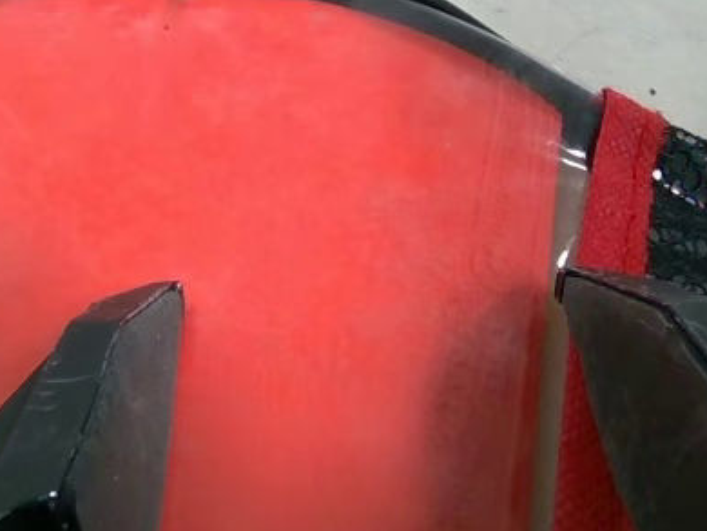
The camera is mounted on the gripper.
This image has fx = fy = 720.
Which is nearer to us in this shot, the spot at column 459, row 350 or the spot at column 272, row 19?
spot at column 459, row 350
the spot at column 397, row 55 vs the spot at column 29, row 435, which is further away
spot at column 397, row 55
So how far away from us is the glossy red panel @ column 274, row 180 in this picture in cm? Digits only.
12.0
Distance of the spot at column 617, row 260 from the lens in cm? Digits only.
11.6
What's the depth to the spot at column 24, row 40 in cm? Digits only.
12.6
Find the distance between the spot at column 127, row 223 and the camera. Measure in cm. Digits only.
11.4
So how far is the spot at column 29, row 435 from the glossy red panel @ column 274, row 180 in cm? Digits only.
6.6
